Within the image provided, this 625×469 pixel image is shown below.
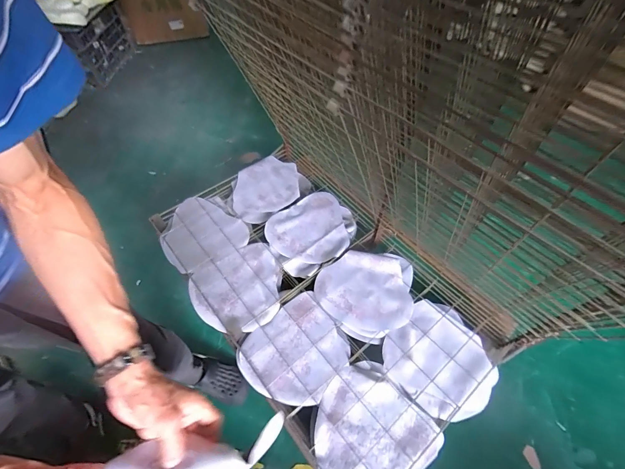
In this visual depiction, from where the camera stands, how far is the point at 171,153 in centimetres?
194.5

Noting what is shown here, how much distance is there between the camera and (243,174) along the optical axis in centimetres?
137.3

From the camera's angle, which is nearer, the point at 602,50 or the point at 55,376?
the point at 602,50

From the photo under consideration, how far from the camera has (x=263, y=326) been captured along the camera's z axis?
1034 millimetres

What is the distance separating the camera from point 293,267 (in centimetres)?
114.7

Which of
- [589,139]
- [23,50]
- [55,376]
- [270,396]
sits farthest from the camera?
[55,376]

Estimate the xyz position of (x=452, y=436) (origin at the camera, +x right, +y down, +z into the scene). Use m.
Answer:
(0.473, 0.683, 1.036)

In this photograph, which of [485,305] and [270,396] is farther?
[485,305]

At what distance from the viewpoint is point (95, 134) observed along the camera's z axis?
6.574 ft

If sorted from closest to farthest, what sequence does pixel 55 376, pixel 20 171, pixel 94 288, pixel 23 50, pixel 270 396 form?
1. pixel 23 50
2. pixel 20 171
3. pixel 94 288
4. pixel 270 396
5. pixel 55 376

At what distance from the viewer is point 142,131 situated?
6.798 feet

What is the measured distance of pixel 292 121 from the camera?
42.91 inches

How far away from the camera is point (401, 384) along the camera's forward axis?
932 millimetres

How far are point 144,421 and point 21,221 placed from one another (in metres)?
0.256

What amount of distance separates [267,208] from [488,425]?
1138mm

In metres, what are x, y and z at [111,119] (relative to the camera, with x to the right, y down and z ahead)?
(-1.379, -0.786, 2.105)

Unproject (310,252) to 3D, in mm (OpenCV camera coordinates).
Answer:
(-7, 68, 1171)

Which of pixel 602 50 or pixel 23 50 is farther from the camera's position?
pixel 602 50

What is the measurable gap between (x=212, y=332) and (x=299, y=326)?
40.3 centimetres

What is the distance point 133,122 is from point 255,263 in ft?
5.358

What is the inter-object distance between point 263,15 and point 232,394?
1096 mm

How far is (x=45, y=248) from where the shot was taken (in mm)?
337

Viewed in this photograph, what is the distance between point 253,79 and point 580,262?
106.0 centimetres
